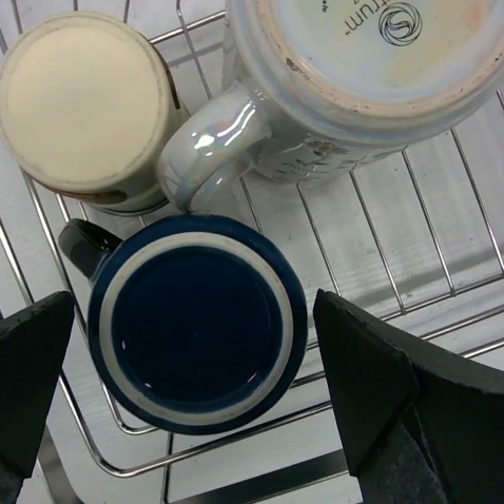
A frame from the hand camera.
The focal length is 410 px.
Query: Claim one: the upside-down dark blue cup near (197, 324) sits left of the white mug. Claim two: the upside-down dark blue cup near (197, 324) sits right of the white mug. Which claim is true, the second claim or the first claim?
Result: the first claim
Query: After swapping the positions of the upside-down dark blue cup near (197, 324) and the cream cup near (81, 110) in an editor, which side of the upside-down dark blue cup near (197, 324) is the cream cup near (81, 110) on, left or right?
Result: right
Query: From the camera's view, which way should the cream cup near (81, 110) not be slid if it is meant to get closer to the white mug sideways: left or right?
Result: left
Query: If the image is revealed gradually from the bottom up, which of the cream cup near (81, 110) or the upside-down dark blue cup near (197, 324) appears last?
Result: the cream cup
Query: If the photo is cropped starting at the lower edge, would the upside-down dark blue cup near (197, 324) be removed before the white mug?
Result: yes
